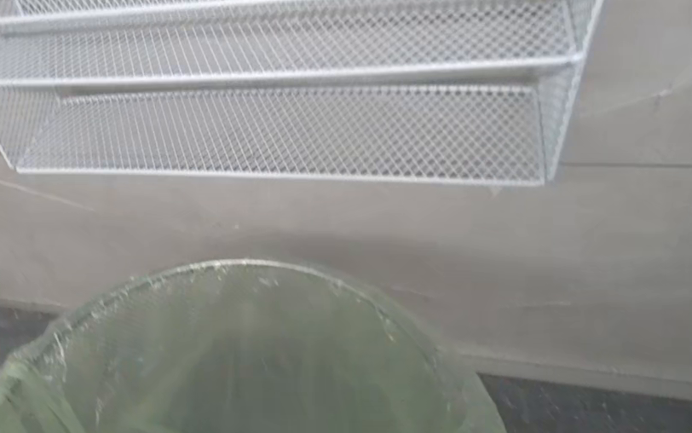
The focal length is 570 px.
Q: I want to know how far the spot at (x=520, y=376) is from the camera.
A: The distance between the lens and the spot at (x=520, y=376) is 645 mm.
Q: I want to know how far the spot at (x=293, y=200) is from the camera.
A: The distance between the lens and the spot at (x=293, y=200) is 595 mm.
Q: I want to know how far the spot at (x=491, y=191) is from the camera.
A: The distance between the lens and the spot at (x=491, y=191) is 560 mm.
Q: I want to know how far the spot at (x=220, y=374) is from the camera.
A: The distance between the lens and the spot at (x=220, y=374) is 406 mm.
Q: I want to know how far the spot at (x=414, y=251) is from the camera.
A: The distance between the lens and the spot at (x=414, y=251) is 610 mm.
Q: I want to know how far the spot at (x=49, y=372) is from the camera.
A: The distance between the lens and the spot at (x=49, y=372) is 307 mm.
